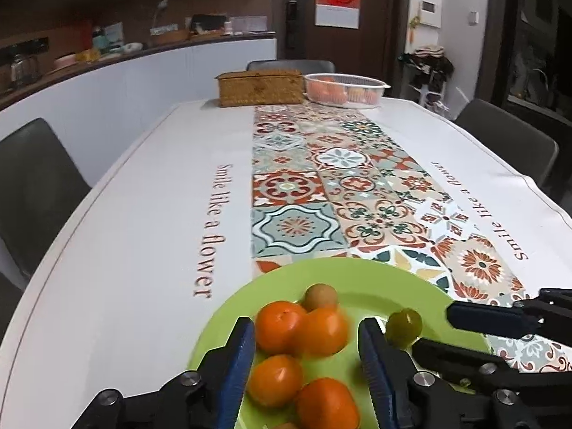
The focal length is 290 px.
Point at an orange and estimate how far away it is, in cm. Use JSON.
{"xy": [322, 330], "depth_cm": 16.2}
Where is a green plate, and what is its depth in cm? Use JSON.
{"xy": [432, 304], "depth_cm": 22.4}
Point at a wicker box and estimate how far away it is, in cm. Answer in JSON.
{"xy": [259, 88], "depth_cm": 74.1}
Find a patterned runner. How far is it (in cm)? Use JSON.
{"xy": [334, 196], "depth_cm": 38.0}
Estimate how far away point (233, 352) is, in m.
0.099
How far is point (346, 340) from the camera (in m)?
0.170
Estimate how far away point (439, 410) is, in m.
0.064
